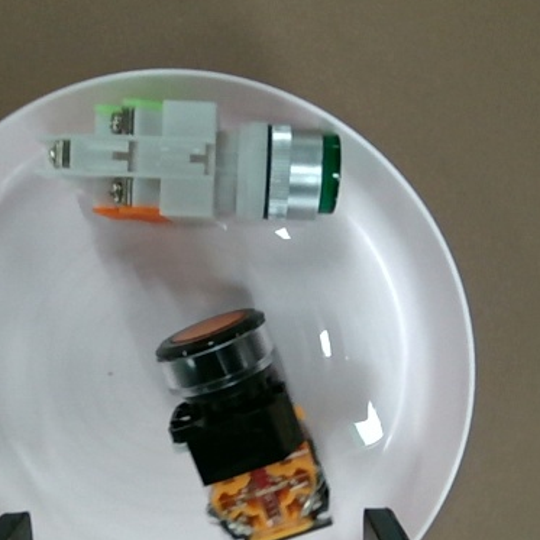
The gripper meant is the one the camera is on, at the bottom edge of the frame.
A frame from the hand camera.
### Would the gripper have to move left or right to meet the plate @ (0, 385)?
left

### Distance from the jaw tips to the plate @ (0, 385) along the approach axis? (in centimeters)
3.2 centimeters

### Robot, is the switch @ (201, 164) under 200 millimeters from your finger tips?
yes

